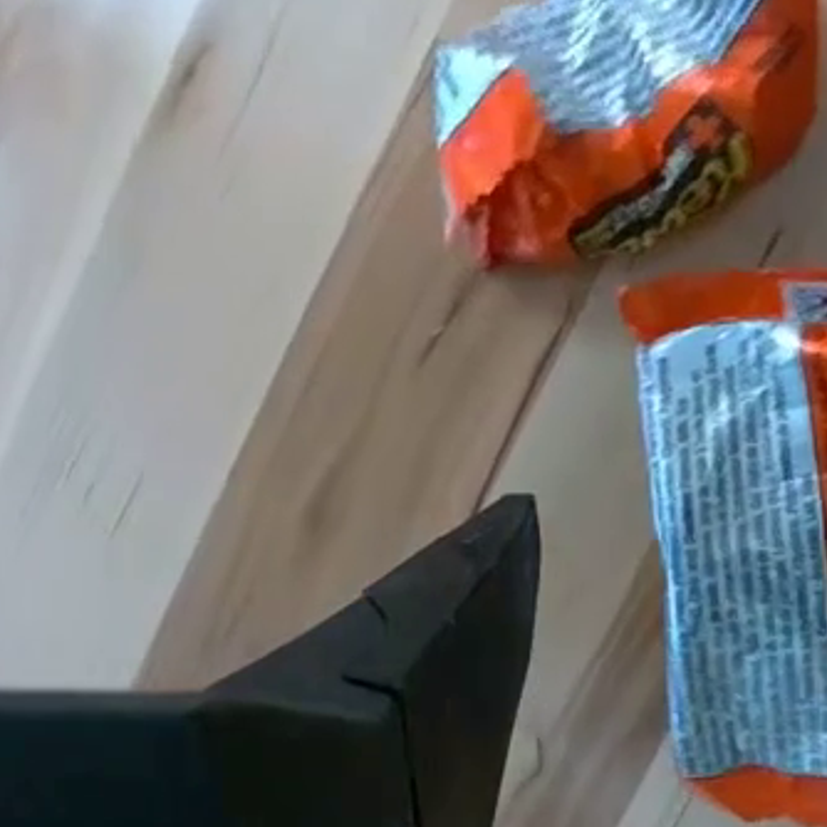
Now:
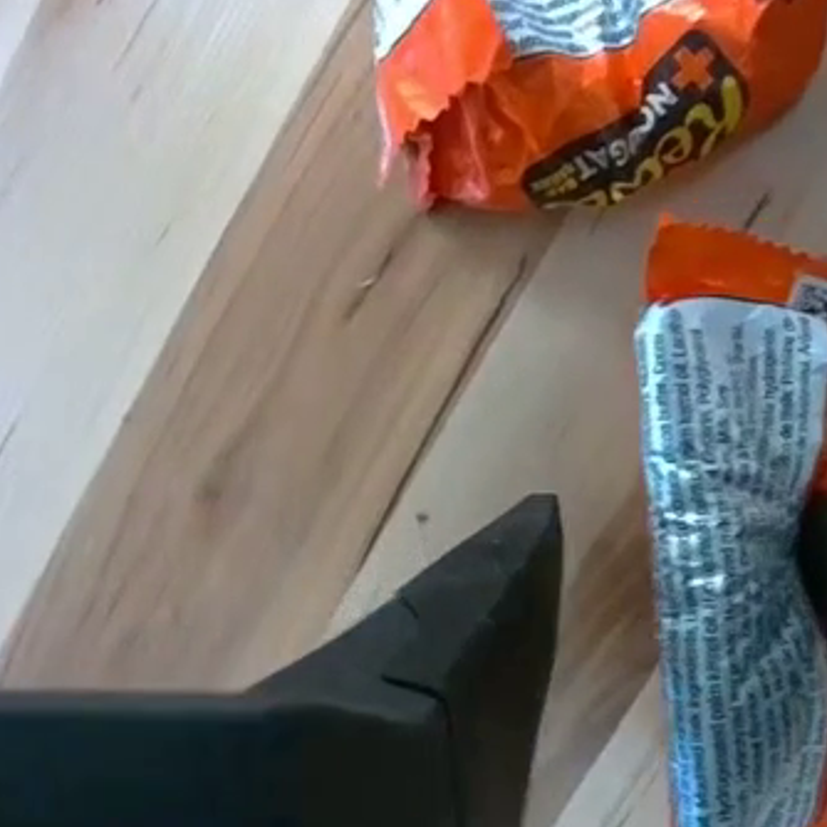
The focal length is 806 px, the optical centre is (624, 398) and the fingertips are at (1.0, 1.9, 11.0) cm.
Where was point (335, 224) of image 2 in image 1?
[408, 283]
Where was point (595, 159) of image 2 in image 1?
[627, 213]
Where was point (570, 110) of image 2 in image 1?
[603, 173]
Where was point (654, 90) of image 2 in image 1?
[673, 152]
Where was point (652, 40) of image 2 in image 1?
[668, 110]
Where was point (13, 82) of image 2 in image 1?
[128, 188]
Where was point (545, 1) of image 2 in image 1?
[576, 84]
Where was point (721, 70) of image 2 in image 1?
[729, 130]
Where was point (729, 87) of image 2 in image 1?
[737, 144]
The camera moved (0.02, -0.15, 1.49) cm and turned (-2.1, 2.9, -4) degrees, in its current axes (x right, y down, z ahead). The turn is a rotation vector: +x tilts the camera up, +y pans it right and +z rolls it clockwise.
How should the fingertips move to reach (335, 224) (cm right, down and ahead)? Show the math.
In image 1: (408, 283)
Lens distortion: small
With the camera's turn undone = (408, 283) rotated by (2.1, -2.9, 4) degrees = (372, 234)
Parallax in x = 372 - 335 = 37 px
Pixels from centre = 372 - 624 = -252 px
Depth = (focal length * move right - pixels from centre * move ahead) / parallax = (806 * 0.02 - (-252) * 1.49) / 37 = (16.12 - (-375.48)) / 37 = 391.6 / 37 = 10.6 cm
Right of the camera = (x - centre x) * depth / focal length = (335 - 624) * 10.6 / 806 = -3.8 cm
Down from the camera = (y - centre y) * depth / focal length = (224 - 398) * 10.6 / 806 = -2.3 cm
From the fingertips = (right, down, depth) - fingertips = (-3.8, -2.3, 10.6) - (1.0, 1.9, 11.0) = (-4.8, -4.2, -0.4) cm
If I closed now, would that point be between the fingertips? no
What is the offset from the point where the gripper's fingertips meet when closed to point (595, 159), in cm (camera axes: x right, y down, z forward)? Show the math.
In image 1: (627, 213)
Lens distortion: small
With the camera's turn undone = (627, 213) rotated by (2.1, -2.9, 4) degrees = (600, 181)
Parallax in y = 181 - 159 = 22 px
Pixels from centre = 181 - 398 = -217 px
Depth = (focal length * move down - pixels from centre * move ahead) / parallax = (806 * (-0.15) - (-217) * 1.49) / 22 = (-120.9 - (-323.33)) / 22 = 202.43 / 22 = 9.2 cm
Right of the camera = (x - centre x) * depth / focal length = (595 - 624) * 9.2 / 806 = -0.3 cm
Down from the camera = (y - centre y) * depth / focal length = (159 - 398) * 9.2 / 806 = -2.7 cm
From the fingertips = (right, down, depth) - fingertips = (-0.3, -2.7, 9.2) - (1.0, 1.9, 11.0) = (-1.3, -4.6, -1.8) cm
If I closed now, would that point be between the fingertips? no
